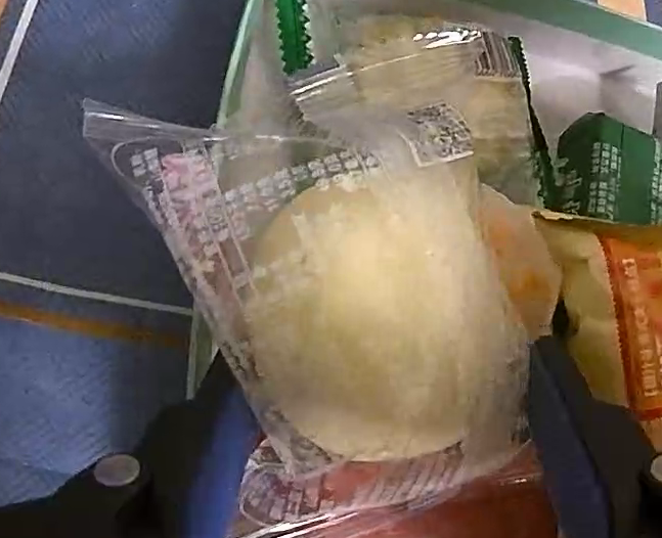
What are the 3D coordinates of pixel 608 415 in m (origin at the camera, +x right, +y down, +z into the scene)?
(0.041, 0.023, 0.088)

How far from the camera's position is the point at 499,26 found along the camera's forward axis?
0.589ft

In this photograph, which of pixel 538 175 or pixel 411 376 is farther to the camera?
pixel 538 175

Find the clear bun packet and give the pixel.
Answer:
(361, 297)

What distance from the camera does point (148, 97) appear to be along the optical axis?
161 mm

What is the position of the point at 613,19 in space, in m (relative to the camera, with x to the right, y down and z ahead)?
(0.090, -0.078, 0.175)

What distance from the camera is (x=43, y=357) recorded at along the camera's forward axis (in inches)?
5.65

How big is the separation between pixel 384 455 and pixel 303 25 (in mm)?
111

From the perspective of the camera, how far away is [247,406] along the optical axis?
4.15 inches

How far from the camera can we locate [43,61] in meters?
0.155

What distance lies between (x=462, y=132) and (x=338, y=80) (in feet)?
0.155

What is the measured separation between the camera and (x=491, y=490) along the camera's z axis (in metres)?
0.136

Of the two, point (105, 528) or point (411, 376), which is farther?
point (411, 376)

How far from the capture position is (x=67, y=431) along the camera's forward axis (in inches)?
5.58

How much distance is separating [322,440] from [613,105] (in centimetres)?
16.0

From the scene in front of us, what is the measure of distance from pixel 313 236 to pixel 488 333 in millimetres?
36

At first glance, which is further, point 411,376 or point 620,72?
point 620,72

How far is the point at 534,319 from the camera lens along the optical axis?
12.4 cm
